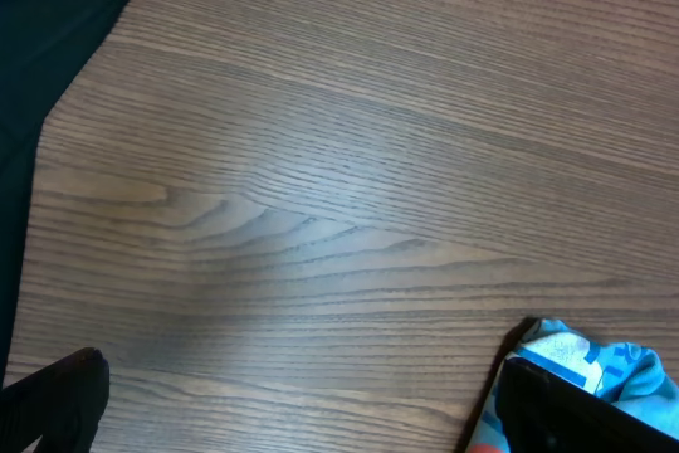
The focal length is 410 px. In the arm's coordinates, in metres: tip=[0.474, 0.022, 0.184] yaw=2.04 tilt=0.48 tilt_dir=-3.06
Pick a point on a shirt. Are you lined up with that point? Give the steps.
Shirt: at (612, 369)
Spot straight below the gripper: (250, 272)
Error right in the picture ≈ 0.263 m
Error up in the picture ≈ -0.070 m
Picture right, in the arm's axes = (cos(yaw), sin(yaw)) = (cos(2.04), sin(2.04)) = (-0.452, 0.892)
Picture up, in the arm's axes = (-sin(yaw), cos(yaw)) = (-0.892, -0.452)
Move = error right × picture right + error up × picture up = 0.263 × (-0.452, 0.892) + (-0.070) × (-0.892, -0.452) = (-0.056, 0.266) m
Target = tip + move = (0.474, 0.022) + (-0.056, 0.266) = (0.418, 0.288) m
Distance to move = √((-0.056)² + 0.266²) = 0.272 m
Lined up (within 0.02 m)? 0.272 ≥ 0.02, so no
